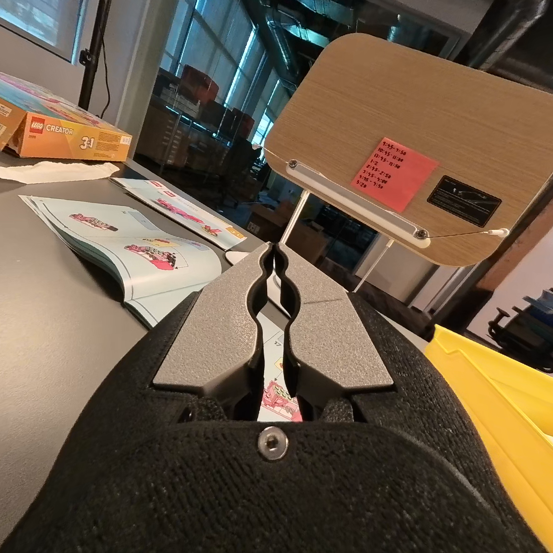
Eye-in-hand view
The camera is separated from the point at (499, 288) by three hundred sixty-three centimetres.
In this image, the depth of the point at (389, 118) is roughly thirty-four centimetres.
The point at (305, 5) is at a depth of two hundred ninety-eight centimetres.
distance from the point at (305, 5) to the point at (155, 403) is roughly four hundred forty-six centimetres
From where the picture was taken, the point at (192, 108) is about three hundred thirty-five centimetres away.
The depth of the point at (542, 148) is twenty-nine centimetres.
